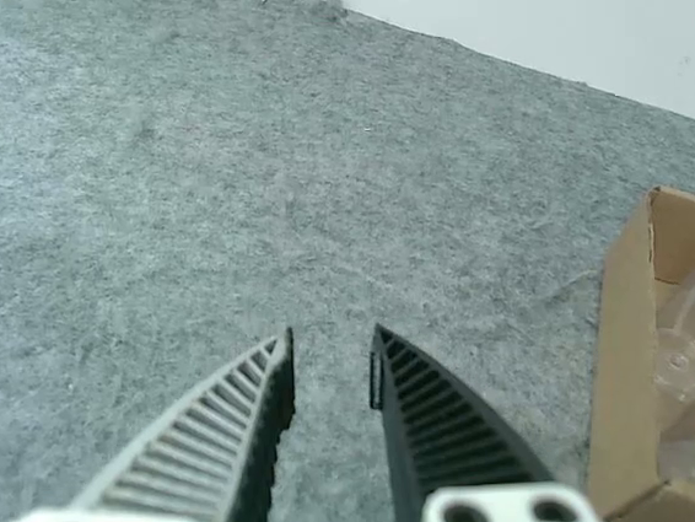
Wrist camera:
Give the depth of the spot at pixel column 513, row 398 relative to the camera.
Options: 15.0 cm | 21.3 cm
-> 21.3 cm
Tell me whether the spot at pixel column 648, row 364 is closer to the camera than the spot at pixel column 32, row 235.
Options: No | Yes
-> Yes
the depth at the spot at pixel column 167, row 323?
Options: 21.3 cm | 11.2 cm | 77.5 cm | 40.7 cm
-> 21.3 cm
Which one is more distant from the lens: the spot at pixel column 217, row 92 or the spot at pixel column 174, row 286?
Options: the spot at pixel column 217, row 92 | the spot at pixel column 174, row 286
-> the spot at pixel column 217, row 92
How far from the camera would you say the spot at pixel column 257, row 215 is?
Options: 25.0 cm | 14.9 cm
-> 25.0 cm
